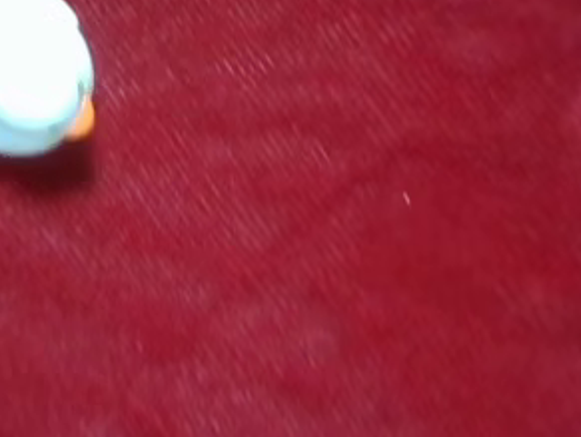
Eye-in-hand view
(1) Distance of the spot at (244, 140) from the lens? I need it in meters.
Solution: Roughly 0.353 m
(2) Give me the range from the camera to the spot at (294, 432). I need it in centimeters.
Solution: Roughly 36.1 cm
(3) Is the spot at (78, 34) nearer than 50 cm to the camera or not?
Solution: Yes
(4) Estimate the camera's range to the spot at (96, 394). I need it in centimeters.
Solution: Roughly 34.9 cm
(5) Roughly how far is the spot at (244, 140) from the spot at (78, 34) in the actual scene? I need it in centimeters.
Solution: Roughly 5.9 cm
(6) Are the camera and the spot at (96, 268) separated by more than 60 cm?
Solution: No
